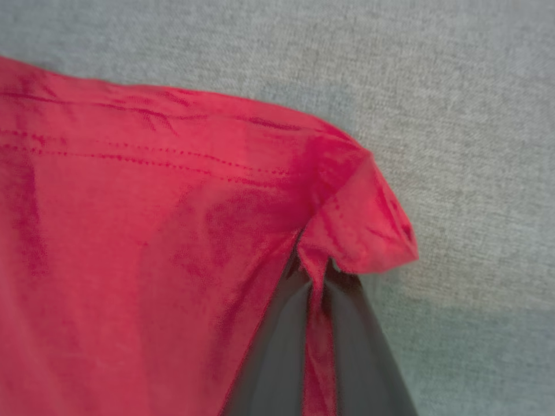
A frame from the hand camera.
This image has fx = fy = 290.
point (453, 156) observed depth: 9 centimetres
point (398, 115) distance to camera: 9 centimetres
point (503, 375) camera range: 9 centimetres
